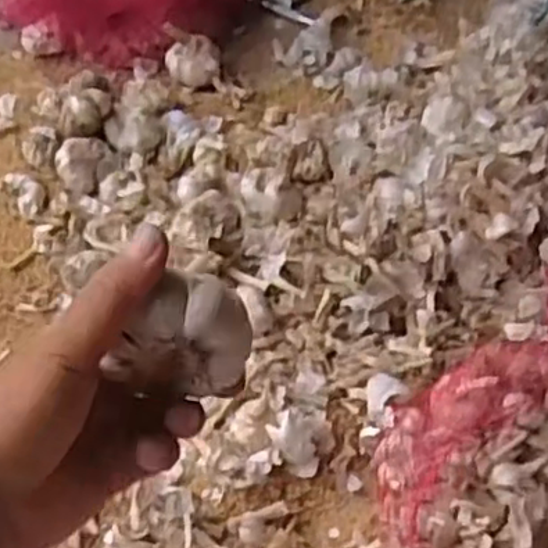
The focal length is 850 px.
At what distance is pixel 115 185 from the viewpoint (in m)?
1.02

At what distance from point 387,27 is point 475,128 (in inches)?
12.23

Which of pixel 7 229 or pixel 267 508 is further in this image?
pixel 7 229

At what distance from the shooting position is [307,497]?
2.728ft

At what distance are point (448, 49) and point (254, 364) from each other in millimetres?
546

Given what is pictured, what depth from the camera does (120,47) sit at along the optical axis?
1.19m

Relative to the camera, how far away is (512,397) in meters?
0.79

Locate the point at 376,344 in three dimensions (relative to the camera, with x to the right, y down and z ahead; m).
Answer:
(0.108, 0.076, 0.898)

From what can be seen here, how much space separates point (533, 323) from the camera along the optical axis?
93.2 centimetres

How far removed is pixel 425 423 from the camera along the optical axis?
0.82 metres

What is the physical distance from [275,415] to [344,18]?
27.06 inches

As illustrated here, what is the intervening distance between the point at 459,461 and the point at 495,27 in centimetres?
62.3

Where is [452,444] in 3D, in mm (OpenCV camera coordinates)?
(163, 157, 773)

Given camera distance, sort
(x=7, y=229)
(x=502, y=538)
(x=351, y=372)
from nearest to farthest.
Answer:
(x=502, y=538) → (x=351, y=372) → (x=7, y=229)

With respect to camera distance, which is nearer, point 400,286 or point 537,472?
point 537,472

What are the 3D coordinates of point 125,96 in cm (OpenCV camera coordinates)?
(-19.4, -22.9, 112.0)

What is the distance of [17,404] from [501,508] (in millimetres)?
574

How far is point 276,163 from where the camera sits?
3.433 feet

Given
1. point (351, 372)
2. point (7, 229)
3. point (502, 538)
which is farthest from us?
point (7, 229)

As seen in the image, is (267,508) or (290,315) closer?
(267,508)

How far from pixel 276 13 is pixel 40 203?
513mm

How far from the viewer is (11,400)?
299 millimetres

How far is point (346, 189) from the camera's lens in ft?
3.40
